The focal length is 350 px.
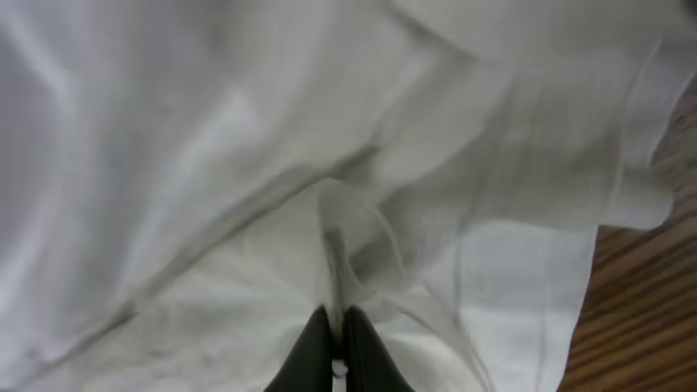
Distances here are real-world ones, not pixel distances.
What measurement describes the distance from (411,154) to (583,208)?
47 millimetres

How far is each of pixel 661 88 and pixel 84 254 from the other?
16.9cm

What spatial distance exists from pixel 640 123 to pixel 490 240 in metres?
0.04

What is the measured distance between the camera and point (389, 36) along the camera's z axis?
3.31 inches

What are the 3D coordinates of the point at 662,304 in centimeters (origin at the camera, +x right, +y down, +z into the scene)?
(9.0, 3.1, 9.9)

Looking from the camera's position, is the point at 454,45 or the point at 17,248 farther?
the point at 17,248

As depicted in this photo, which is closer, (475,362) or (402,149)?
(402,149)

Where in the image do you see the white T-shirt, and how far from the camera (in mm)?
[218, 163], 97 mm

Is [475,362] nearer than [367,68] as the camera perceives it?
No

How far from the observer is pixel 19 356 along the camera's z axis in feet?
0.46

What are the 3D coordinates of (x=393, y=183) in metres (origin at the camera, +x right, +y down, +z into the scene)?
(0.013, -0.003, 0.094)

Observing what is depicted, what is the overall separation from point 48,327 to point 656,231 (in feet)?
0.67

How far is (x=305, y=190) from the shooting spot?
97 mm

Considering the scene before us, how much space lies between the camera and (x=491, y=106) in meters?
0.09

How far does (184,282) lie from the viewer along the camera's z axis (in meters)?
0.11

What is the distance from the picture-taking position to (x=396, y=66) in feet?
0.28

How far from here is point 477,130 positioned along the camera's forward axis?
0.287 feet

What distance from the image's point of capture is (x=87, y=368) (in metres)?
0.14
